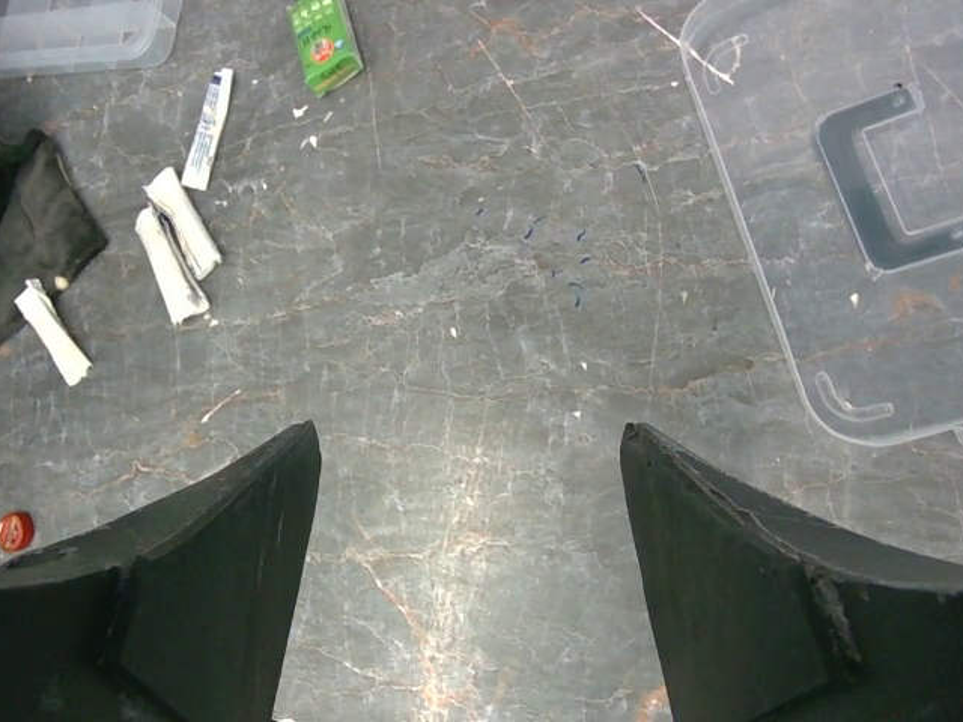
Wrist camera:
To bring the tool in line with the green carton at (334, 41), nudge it left.
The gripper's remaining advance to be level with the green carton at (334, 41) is 0.308 metres.
